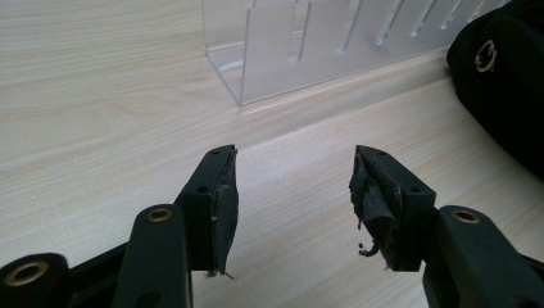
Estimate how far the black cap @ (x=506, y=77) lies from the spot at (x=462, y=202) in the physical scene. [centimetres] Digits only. 9.8
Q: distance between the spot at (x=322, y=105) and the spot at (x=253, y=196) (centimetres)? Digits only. 9.2
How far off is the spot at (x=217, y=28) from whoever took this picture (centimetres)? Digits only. 21.1
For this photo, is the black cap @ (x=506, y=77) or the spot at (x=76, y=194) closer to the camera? spot at (x=76, y=194)
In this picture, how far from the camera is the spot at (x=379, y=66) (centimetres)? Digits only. 23.9
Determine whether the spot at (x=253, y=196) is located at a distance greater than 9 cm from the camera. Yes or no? Yes
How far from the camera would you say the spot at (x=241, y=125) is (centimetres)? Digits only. 18.7
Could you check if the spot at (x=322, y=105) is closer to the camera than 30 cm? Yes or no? Yes
